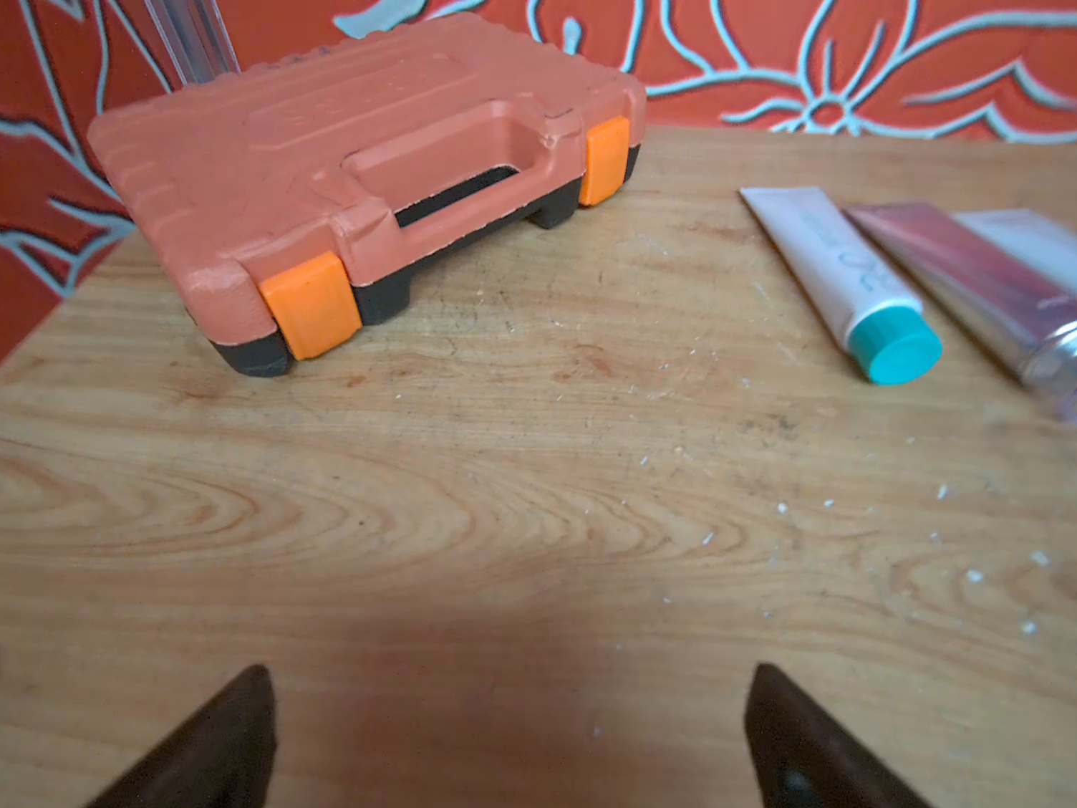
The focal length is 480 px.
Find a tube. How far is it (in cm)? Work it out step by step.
Location: (867, 302)
Edge pixels: (809, 296), (876, 253)
Size in pixels = sqrt((876 - 809)**2 + (296 - 253)**2) = 80 px
Physical size ~ 3.8 cm
Distance from the camera = focal length * physical size / size in pixels = 480 * 3.8 / 80 = 22.8 cm
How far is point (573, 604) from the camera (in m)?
0.163
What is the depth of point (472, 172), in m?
0.259
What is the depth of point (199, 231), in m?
0.195
